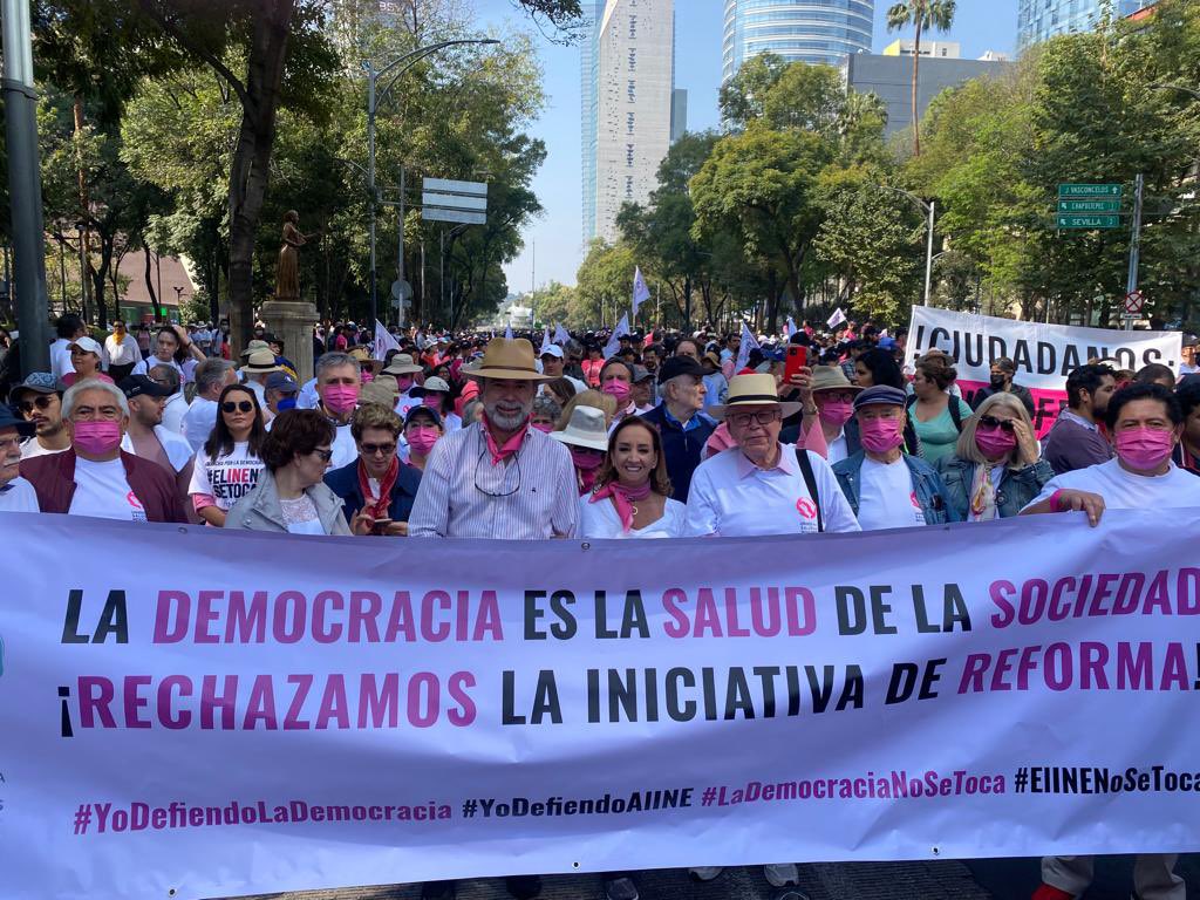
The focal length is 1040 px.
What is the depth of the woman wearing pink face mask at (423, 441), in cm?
592.6
